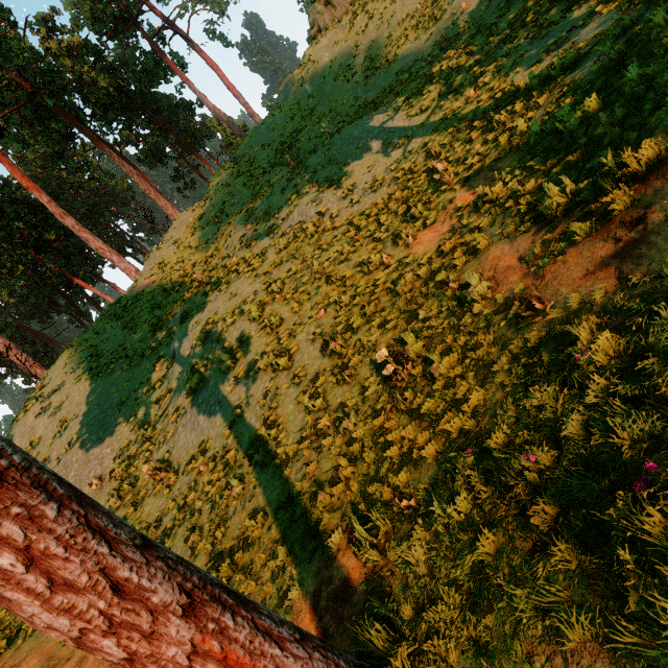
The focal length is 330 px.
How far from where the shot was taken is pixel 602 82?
6.82 metres

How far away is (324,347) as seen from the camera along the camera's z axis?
811 cm

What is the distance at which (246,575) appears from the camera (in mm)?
5641

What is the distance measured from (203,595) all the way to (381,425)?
3726mm

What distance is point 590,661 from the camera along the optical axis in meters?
2.16

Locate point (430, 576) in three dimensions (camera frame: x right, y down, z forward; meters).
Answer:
(1.01, 2.54, 3.50)

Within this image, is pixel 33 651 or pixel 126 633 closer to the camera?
pixel 126 633

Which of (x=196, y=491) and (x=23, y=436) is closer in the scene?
(x=196, y=491)

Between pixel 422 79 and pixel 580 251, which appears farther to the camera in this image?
pixel 422 79

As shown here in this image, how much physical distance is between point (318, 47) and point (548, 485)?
32524 mm

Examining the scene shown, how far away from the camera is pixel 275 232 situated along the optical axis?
15.5 m

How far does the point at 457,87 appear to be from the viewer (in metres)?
13.2

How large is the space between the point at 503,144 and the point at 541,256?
6.24 meters

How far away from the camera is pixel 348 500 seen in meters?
5.16

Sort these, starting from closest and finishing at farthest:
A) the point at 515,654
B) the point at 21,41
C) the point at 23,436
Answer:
the point at 515,654 → the point at 23,436 → the point at 21,41

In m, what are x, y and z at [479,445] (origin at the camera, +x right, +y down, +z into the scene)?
(1.70, 1.30, 3.91)

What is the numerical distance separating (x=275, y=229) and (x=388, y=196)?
20.2 feet

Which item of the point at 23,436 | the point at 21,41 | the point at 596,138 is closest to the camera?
the point at 596,138

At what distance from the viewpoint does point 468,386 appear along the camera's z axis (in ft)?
15.3

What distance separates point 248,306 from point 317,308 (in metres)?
3.28

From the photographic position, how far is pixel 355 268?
400 inches

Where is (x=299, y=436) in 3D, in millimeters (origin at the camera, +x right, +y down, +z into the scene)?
(-737, 2168, 7043)

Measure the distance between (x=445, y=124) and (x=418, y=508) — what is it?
13.4 metres
